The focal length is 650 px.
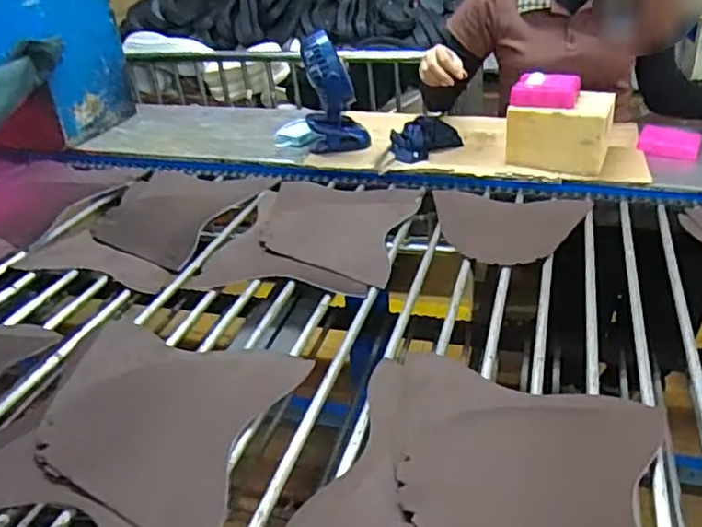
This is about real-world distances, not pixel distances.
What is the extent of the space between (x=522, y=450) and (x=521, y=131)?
2.245 feet

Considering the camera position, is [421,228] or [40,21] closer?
[421,228]

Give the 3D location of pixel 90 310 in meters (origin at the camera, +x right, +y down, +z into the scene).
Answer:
(-0.355, 0.064, 0.908)

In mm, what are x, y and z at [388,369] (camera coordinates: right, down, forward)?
(43, 120, 735)

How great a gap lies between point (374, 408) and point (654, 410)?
0.927ft

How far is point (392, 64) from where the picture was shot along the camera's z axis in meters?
1.77

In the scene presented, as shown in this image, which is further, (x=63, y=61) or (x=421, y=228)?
(x=63, y=61)

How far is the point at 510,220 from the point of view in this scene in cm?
103.1

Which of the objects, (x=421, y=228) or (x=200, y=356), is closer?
(x=200, y=356)

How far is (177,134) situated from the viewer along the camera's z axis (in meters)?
1.45

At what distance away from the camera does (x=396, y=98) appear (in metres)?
1.81

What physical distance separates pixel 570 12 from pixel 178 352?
1000mm

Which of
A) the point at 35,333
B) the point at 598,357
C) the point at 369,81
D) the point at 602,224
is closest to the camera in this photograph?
the point at 598,357

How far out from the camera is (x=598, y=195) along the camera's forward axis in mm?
1103

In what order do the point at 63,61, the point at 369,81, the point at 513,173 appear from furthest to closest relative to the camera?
1. the point at 369,81
2. the point at 63,61
3. the point at 513,173

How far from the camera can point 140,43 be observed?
6.278 ft

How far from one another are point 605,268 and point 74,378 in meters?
0.70

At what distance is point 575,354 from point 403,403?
0.23m

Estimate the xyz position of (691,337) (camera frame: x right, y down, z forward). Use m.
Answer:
(0.406, 0.088, 0.759)

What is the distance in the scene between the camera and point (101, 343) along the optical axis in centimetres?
82.5

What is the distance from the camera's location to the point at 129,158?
1.36 m

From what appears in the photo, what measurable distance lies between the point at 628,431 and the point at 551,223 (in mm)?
472

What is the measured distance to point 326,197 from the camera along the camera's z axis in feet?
3.81
